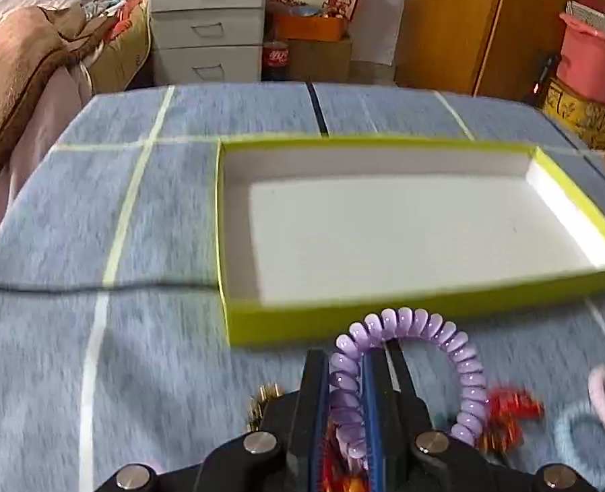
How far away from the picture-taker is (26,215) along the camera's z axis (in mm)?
260

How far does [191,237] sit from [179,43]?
122.9 cm

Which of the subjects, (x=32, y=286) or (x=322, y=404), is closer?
(x=322, y=404)

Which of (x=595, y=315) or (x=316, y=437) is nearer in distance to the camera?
(x=316, y=437)

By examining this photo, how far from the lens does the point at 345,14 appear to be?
1484 mm

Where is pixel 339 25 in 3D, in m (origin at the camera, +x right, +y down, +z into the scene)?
(0.131, -0.876, 1.476)

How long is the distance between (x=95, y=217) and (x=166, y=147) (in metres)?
0.098

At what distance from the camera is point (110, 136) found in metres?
0.345

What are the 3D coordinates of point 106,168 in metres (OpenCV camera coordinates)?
(-0.161, -0.063, 0.308)

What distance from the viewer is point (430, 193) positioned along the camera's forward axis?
308mm

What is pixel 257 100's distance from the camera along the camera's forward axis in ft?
1.336

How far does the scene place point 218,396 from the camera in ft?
0.598

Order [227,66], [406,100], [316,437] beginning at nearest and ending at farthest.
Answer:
[316,437], [406,100], [227,66]

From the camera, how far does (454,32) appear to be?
3.719ft

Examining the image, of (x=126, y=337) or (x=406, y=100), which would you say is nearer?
(x=126, y=337)

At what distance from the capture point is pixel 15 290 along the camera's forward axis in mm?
209

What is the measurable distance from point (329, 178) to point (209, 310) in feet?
0.478

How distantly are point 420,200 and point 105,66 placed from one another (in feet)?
3.219

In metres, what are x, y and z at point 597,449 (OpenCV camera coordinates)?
(0.155, 0.109, 0.160)

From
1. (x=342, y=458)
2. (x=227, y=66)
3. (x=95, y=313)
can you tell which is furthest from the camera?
(x=227, y=66)

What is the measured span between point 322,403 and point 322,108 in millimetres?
358

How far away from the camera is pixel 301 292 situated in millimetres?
230

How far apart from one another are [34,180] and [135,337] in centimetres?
19.4
